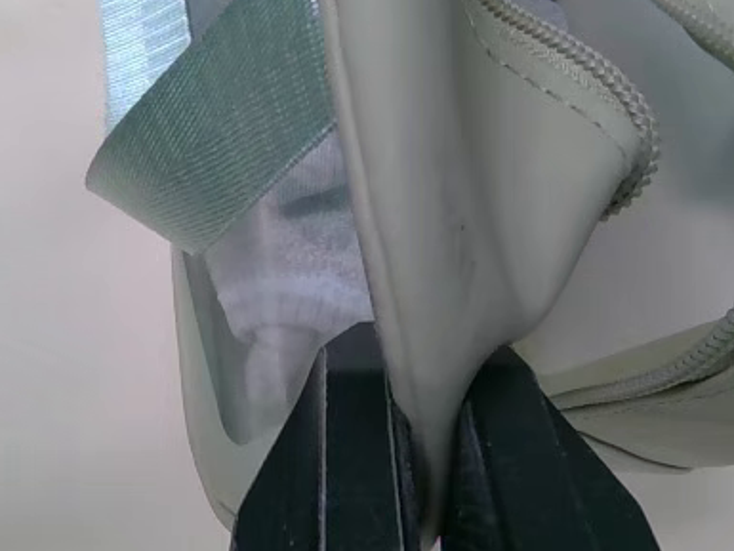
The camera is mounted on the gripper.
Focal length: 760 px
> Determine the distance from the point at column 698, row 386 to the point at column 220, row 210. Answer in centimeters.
7.7
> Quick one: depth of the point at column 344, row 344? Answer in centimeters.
8.3
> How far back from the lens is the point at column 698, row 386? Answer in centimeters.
8.9
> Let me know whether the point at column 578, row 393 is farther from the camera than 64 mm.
Yes.
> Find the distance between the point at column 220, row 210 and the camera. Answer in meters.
0.125
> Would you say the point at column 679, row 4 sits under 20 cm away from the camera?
Yes.
